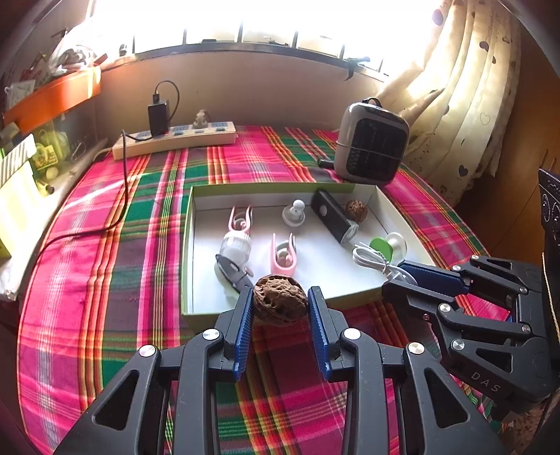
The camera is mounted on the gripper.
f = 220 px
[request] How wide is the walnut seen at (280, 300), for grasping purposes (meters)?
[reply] 0.027
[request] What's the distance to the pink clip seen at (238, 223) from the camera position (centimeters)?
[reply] 21.5
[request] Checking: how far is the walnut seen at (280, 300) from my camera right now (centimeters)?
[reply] 10.3
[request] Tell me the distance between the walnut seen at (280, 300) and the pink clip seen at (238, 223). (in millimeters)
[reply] 128
